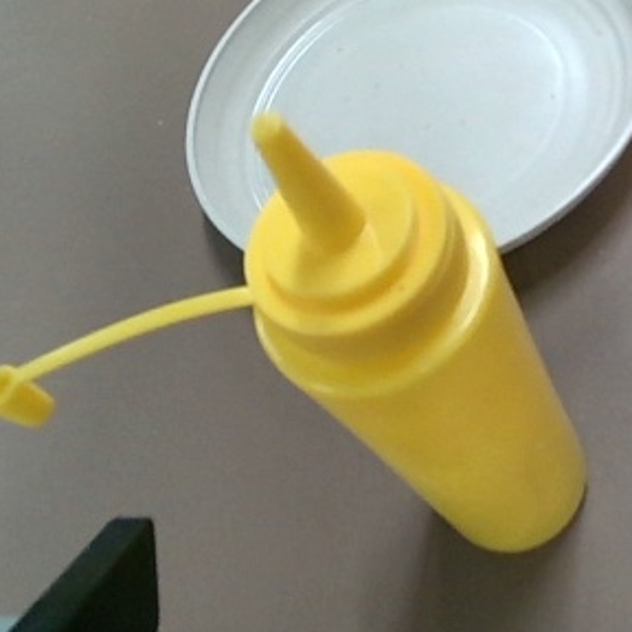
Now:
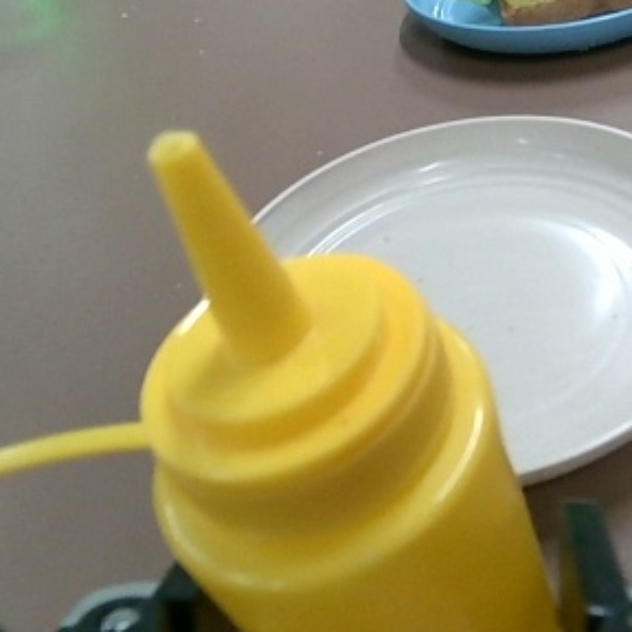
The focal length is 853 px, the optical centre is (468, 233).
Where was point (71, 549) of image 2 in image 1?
[135, 363]
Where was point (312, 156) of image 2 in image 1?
out of view
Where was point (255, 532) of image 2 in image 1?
moved
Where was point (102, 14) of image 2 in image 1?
out of view
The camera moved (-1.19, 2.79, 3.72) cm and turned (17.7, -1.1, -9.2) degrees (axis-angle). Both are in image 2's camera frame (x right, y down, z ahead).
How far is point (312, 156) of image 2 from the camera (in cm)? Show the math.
Match in image 1: out of view, so can't triangulate
Estimated depth ≈ 44.3 cm
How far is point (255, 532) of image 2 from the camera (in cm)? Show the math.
Match in image 1: it moved, so can't triangulate
Estimated depth ≈ 10.2 cm
